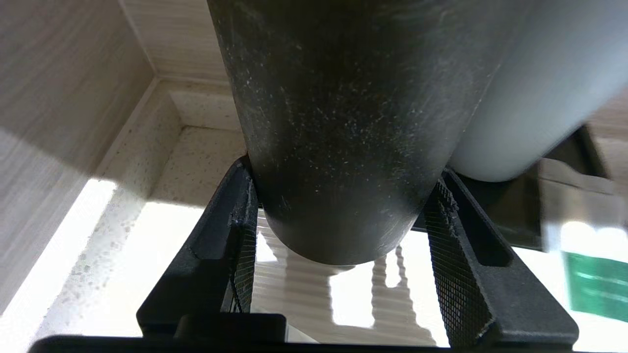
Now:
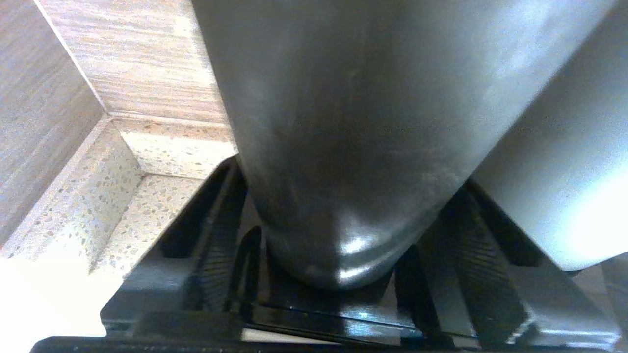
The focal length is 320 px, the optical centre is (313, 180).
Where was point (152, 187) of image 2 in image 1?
[191, 136]
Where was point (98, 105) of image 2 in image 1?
[151, 69]
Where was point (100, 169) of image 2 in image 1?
[155, 118]
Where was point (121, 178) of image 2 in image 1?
[169, 126]
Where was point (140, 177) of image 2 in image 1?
[181, 128]
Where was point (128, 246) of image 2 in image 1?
[176, 178]
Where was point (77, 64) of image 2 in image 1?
[137, 35]
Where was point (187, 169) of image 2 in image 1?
[218, 121]
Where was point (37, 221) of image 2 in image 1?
[117, 152]
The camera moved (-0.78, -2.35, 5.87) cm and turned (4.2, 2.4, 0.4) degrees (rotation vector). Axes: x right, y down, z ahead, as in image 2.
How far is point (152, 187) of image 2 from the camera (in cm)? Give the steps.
Match in image 1: (191, 136)
Lens distortion: small
With the camera's turn undone = (191, 136) rotated by (-4.2, -2.4, -0.4) degrees = (176, 160)
Parallax in y = 160 - 187 = -27 px
Pixels from centre = 160 - 180 = -20 px
Depth = (focal length * move down - pixels from centre * move ahead) / parallax = (320 * (-2.35) - (-20) * 5.87) / (-27) = (-752 - (-117.4)) / (-27) = -634.6 / (-27) = 23.5 cm
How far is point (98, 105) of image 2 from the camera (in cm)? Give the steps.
Match in image 1: (151, 69)
Lens distortion: small
With the camera's turn undone = (151, 69) rotated by (-4.2, -2.4, -0.4) degrees = (137, 94)
Parallax in x = 137 - 98 = 39 px
Pixels from centre = 137 - 313 = -176 px
Depth = (focal length * move right - pixels from centre * move ahead) / parallax = (320 * (-0.78) - (-176) * 5.87) / 39 = (-249.6 - (-1033.12)) / 39 = 783.52 / 39 = 20.1 cm
